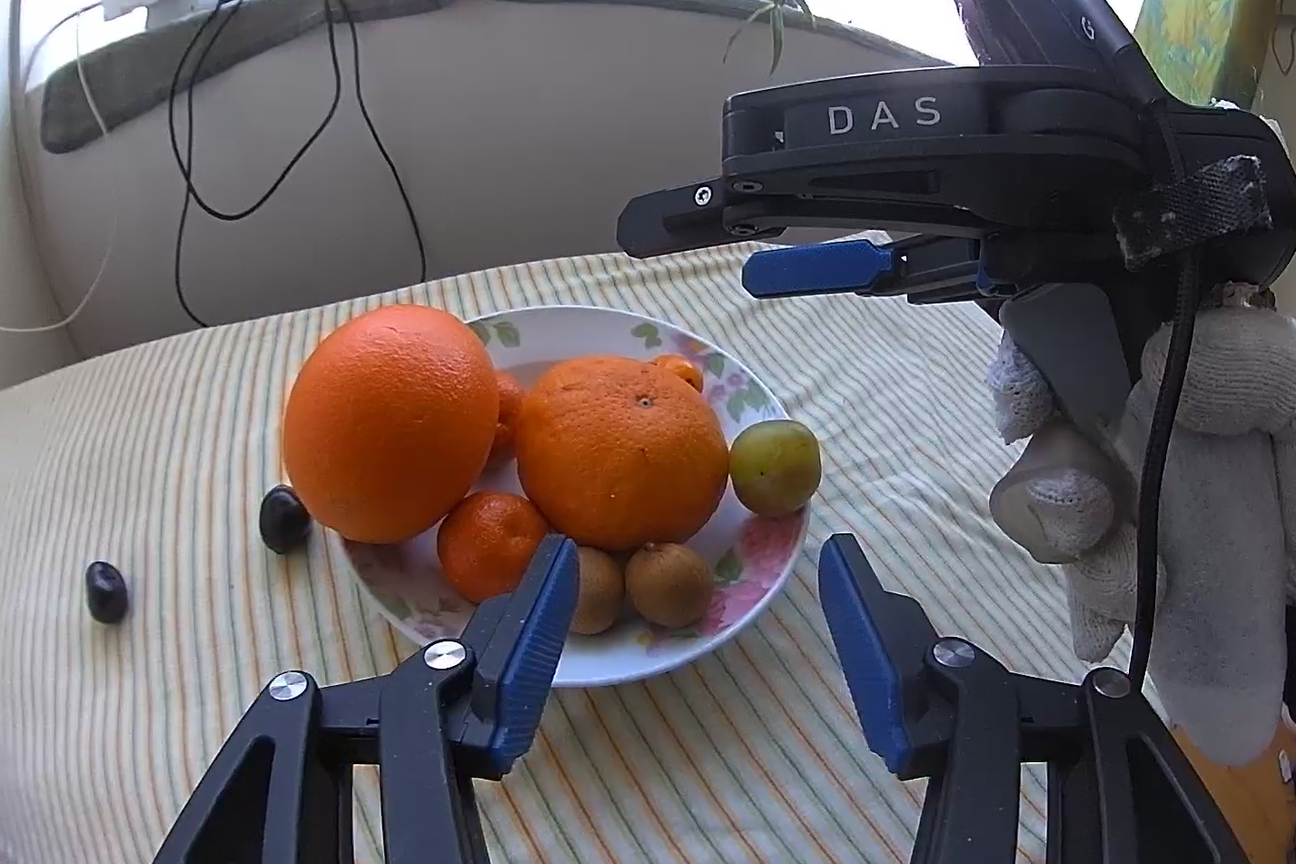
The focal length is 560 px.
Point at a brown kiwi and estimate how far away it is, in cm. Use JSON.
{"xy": [667, 579], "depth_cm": 15.3}
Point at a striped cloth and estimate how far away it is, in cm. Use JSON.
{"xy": [707, 817], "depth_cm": 13.5}
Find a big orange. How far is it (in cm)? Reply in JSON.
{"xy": [390, 423], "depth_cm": 13.0}
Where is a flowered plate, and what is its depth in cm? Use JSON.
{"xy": [753, 551], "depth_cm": 18.7}
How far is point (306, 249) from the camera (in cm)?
40.7
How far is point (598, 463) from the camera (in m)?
0.163
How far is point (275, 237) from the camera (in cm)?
38.1
